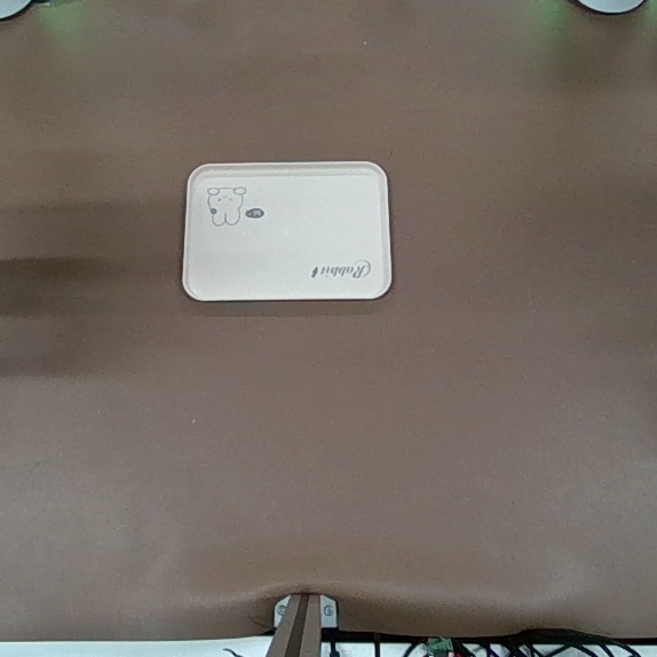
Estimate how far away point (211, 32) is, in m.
1.26
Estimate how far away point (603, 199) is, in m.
1.15
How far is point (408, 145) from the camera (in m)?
1.19
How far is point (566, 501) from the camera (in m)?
1.00
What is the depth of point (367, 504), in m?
1.00
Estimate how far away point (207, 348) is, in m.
1.08
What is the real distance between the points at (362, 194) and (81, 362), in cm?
48.2
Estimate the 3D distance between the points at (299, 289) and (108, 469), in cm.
36.3
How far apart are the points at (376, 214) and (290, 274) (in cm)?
16.1
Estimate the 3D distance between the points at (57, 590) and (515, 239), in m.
0.79
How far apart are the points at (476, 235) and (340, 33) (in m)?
0.41
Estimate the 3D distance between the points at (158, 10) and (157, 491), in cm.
78.2
